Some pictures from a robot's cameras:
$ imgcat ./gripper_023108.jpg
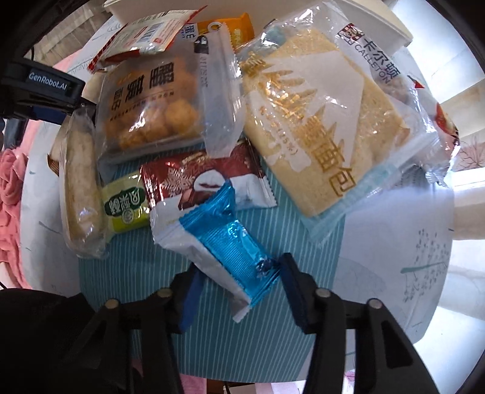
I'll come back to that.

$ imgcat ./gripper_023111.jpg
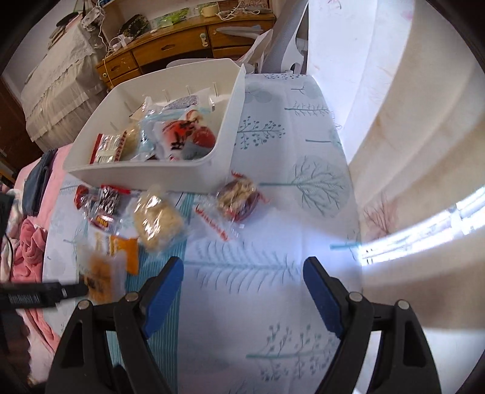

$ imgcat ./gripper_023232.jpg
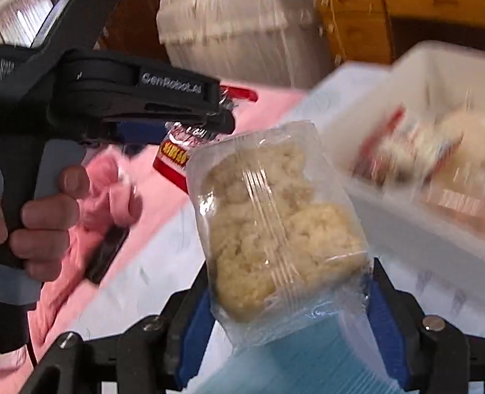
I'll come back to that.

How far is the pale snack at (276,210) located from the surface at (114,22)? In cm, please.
339.6 centimetres.
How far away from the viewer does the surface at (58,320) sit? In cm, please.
55.2 centimetres.
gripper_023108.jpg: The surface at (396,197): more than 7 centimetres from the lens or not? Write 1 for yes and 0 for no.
1
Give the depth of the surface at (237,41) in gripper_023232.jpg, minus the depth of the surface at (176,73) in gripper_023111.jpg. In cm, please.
125.6 centimetres.
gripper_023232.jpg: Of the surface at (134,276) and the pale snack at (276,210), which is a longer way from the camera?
The surface at (134,276).
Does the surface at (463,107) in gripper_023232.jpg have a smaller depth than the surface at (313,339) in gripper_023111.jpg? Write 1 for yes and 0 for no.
0
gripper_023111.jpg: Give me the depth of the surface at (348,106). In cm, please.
23.6 centimetres.
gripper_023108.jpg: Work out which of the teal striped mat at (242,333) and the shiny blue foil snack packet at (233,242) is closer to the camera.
The shiny blue foil snack packet.
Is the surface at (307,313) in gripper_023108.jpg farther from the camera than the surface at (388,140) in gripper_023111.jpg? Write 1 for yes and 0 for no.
0
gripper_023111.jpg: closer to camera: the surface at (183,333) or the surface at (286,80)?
The surface at (183,333).
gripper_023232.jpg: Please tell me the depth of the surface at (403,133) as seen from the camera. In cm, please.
26.1 centimetres.
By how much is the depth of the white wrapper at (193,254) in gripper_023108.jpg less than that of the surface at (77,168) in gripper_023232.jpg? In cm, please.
4.7 centimetres.
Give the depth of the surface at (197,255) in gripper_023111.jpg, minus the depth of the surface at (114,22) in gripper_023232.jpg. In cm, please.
-239.4 centimetres.
